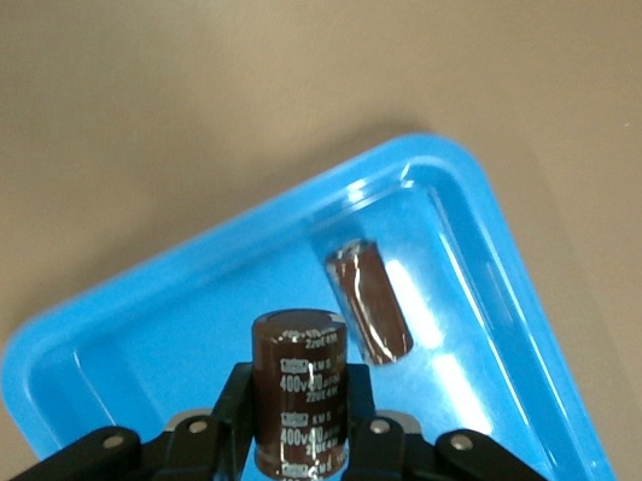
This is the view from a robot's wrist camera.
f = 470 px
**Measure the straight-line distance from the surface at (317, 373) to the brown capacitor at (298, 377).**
0.6 cm

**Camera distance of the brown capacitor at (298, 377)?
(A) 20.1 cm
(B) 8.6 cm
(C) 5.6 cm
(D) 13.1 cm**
(D) 13.1 cm

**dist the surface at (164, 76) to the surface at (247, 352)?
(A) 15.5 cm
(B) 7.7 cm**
(A) 15.5 cm

